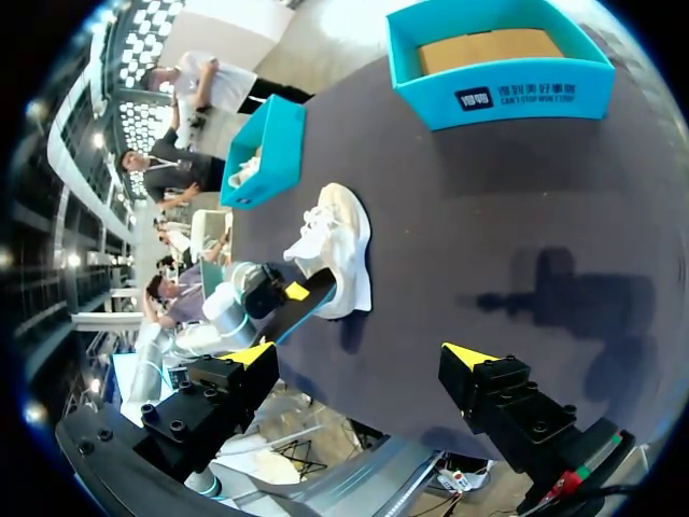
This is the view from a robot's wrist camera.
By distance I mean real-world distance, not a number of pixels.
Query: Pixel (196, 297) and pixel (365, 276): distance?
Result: They're about 1797 mm apart.
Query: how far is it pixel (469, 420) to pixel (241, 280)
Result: About 560 mm.
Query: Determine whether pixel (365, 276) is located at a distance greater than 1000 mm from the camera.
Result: no
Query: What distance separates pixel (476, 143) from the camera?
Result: 318 mm, roughly.
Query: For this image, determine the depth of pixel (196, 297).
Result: Around 1551 mm.
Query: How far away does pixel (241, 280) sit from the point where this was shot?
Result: Depth: 513 mm.
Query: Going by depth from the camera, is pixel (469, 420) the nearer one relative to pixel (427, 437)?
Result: yes
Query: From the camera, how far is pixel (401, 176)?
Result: Close to 417 mm.
